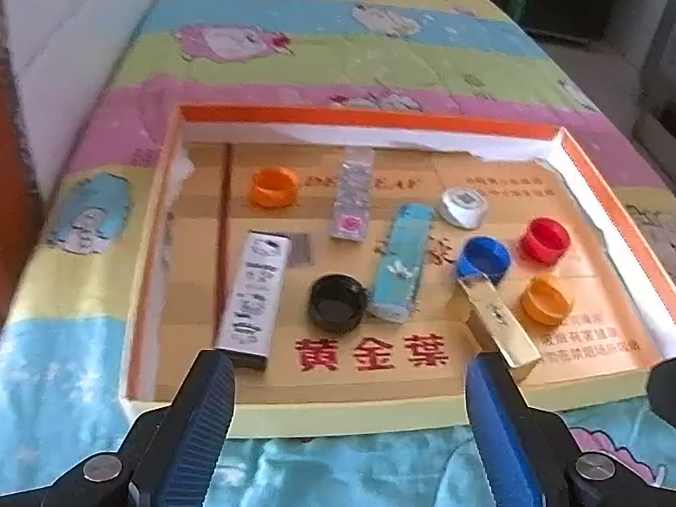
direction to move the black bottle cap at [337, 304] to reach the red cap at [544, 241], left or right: right
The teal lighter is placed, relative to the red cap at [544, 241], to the left in this shot.
